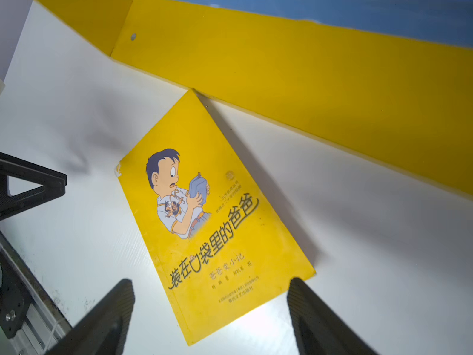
What's the physical length of the yellow book @ (227, 254)? 21.2 cm
